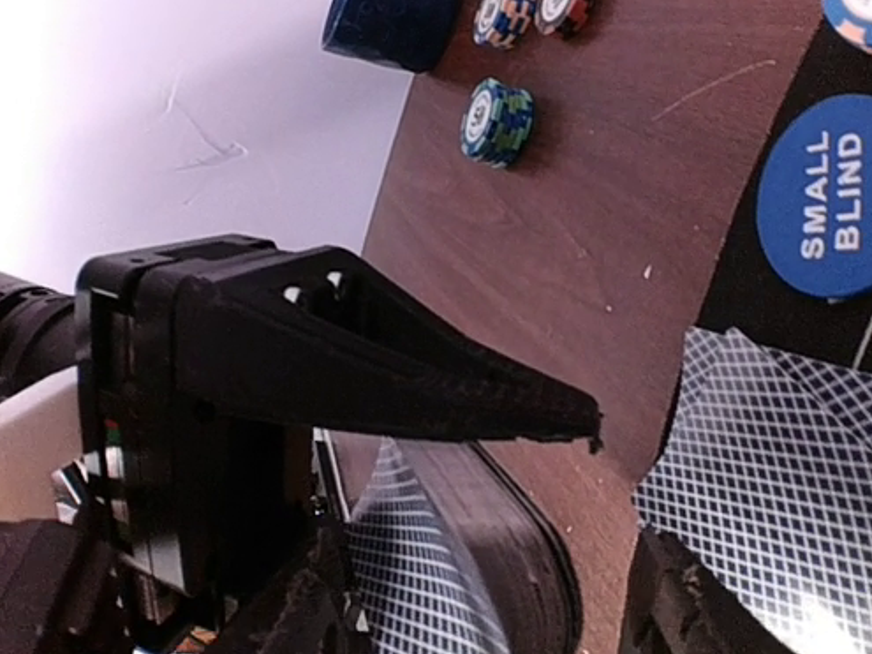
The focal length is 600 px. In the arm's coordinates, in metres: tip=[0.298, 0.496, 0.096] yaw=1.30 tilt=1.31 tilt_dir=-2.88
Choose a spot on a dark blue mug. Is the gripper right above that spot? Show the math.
Dark blue mug: pixel (391, 16)
Going straight down, the gripper lands at: (490, 566)
Error right in the picture ~ -0.157 m
Error up in the picture ~ 0.358 m
Picture right, in the arm's axes = (cos(yaw), sin(yaw)) = (cos(1.30), sin(1.30)) = (0.267, 0.964)
Picture up, in the arm's axes = (-sin(yaw), cos(yaw)) = (-0.964, 0.267)
Move = error right * picture right + error up * picture up = -0.157 * (0.267, 0.964) + 0.358 * (-0.964, 0.267) = (-0.387, -0.056) m
New position = tip + move = (0.298, 0.496) + (-0.387, -0.056) = (-0.089, 0.440) m
Distance to move = sqrt((-0.387)**2 + (-0.056)**2) = 0.391 m
Lined up (within 0.02 m)? 0.391 >= 0.02, so no
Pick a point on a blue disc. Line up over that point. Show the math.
Blue disc: pixel (846, 189)
Going straight down, the gripper lands at: (490, 566)
Error right in the picture ~ 0.050 m
Error up in the picture ~ 0.070 m
Picture right, in the arm's axes = (cos(yaw), sin(yaw)) = (cos(1.30), sin(1.30)) = (0.267, 0.964)
Picture up, in the arm's axes = (-sin(yaw), cos(yaw)) = (-0.964, 0.267)
Move = error right * picture right + error up * picture up = 0.050 * (0.267, 0.964) + 0.070 * (-0.964, 0.267) = (-0.054, 0.067) m
New position = tip + move = (0.298, 0.496) + (-0.054, 0.067) = (0.244, 0.563) m
Distance to move = sqrt((-0.054)**2 + 0.067**2) = 0.086 m
Already lined up (within 0.02 m)? 0.086 >= 0.02, so no
